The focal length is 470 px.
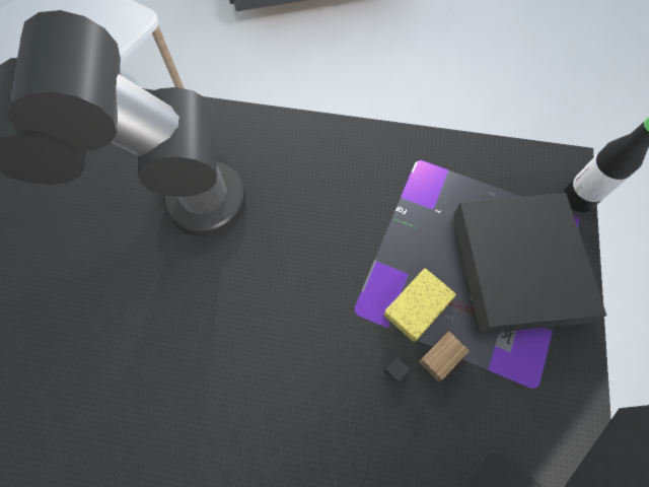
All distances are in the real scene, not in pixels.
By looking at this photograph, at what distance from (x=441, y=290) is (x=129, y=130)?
51.8cm

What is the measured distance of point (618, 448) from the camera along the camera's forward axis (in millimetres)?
569

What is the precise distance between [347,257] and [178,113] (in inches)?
14.14

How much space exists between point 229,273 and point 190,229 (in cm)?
10.1

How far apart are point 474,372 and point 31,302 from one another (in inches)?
29.16

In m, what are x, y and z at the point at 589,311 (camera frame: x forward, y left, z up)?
(0.722, -0.412, -0.106)

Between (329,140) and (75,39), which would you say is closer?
(75,39)

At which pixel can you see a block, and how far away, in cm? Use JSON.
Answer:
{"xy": [444, 356], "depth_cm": 72.1}

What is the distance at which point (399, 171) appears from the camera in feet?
2.891

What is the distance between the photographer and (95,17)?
135.6 centimetres

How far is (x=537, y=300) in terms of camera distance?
0.730 m

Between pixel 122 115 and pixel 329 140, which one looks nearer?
pixel 122 115

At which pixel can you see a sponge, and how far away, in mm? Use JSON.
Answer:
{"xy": [419, 304], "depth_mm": 750}

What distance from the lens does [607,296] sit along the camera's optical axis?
149.8 cm

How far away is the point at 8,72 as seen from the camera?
0.561 metres

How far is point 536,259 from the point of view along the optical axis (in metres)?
0.756

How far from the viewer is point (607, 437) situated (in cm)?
61.0

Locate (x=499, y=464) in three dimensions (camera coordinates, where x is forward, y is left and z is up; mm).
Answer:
(678, -255, -321)

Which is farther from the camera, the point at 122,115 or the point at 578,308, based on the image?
the point at 578,308
